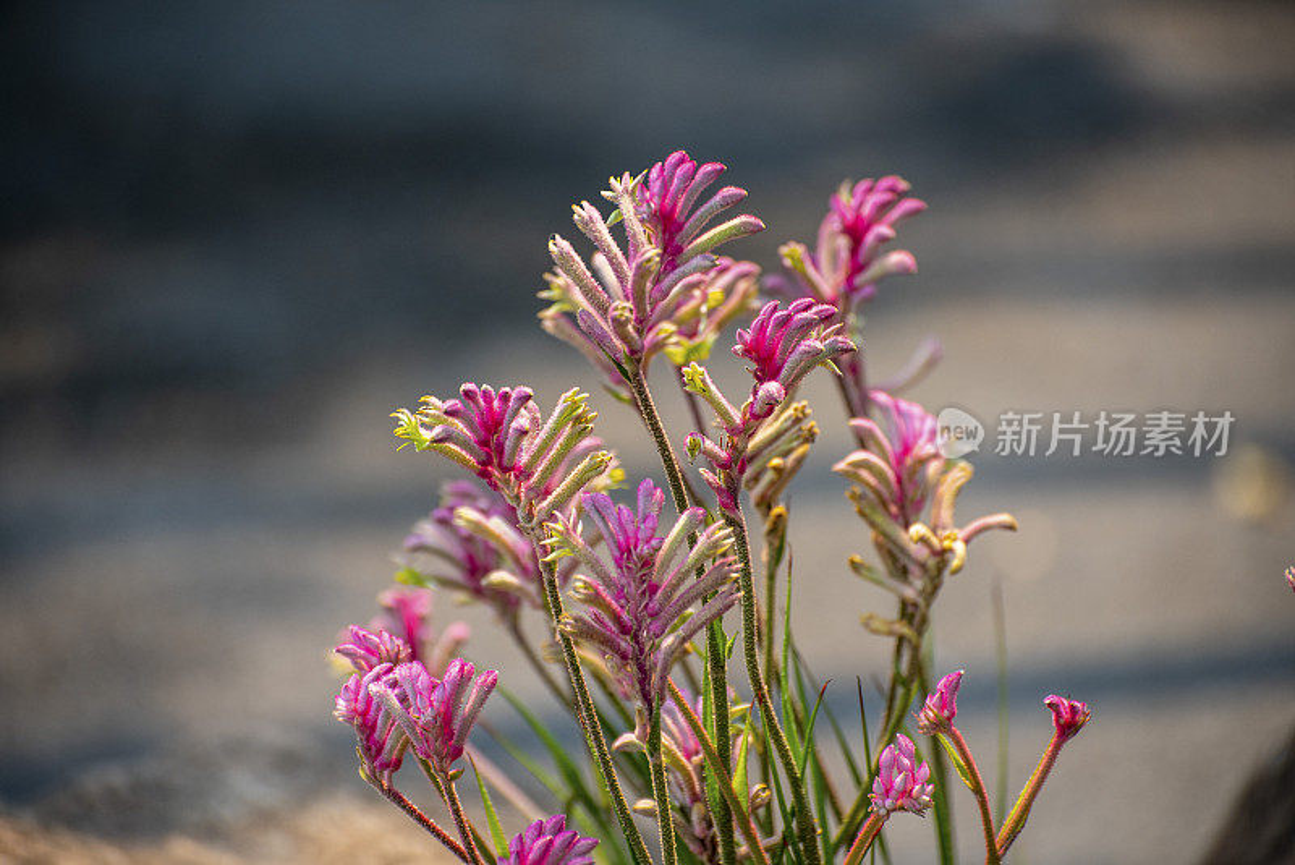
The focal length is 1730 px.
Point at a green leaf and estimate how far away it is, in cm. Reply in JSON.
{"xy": [564, 765], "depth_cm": 64.6}
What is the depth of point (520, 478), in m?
0.487
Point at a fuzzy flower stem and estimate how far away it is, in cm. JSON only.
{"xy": [661, 441], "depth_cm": 47.9}
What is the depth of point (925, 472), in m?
0.540
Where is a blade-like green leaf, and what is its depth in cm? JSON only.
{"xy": [491, 813], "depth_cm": 55.4}
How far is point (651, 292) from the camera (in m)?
0.492
